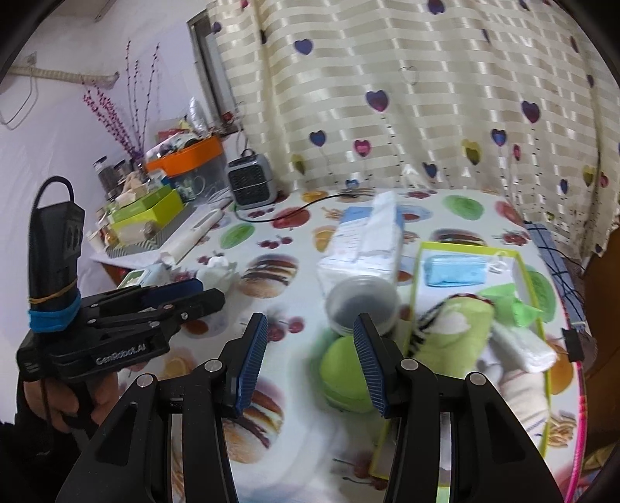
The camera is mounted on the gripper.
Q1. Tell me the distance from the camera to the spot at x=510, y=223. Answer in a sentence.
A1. The z-distance from the camera to the spot at x=510, y=223 is 31.7 centimeters.

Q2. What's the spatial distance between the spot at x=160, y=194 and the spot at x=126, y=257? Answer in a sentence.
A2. Measured in 3D, the distance from the spot at x=160, y=194 to the spot at x=126, y=257 is 23.4 centimeters.

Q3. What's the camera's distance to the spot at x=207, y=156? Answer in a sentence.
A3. From the lens, the spot at x=207, y=156 is about 71.8 centimeters away.

